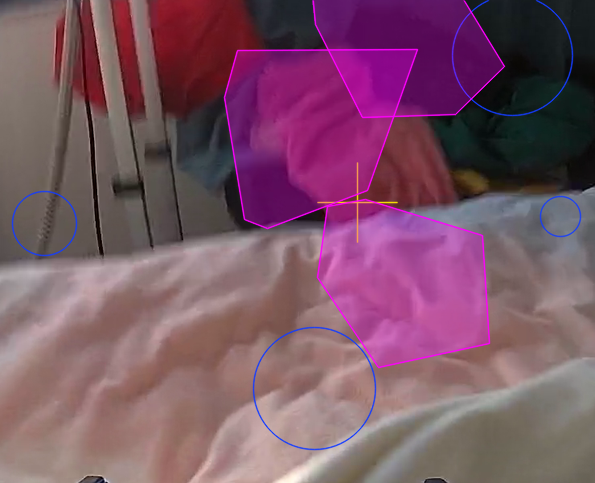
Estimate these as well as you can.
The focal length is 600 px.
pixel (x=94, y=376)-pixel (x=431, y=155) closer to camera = Pixel (x=94, y=376).
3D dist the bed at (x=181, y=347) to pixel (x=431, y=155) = 832 mm.
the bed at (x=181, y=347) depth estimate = 372 mm.
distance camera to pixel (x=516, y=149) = 1077 mm.
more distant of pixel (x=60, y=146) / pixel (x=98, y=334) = Pixel (x=60, y=146).
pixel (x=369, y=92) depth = 1268 mm.
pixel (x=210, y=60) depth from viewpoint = 1134 mm.
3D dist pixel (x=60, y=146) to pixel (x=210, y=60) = 337 mm.
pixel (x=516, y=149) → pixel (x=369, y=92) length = 348 mm.
